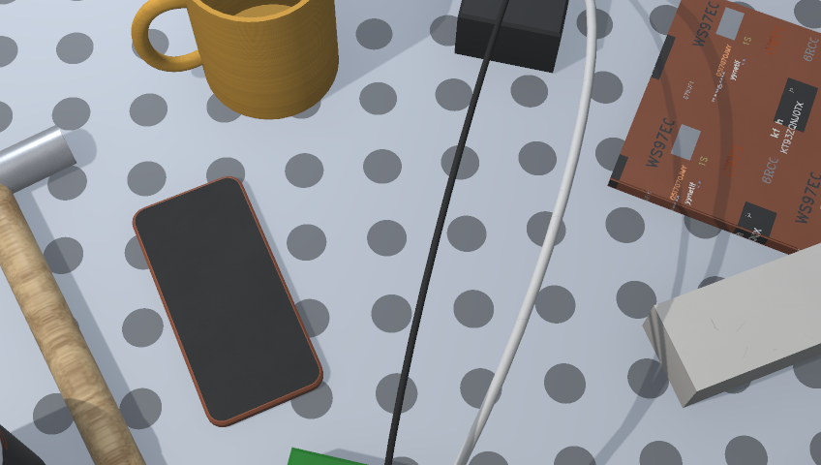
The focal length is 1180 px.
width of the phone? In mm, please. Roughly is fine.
71
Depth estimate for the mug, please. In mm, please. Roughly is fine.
690
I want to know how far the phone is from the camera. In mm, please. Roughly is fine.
705
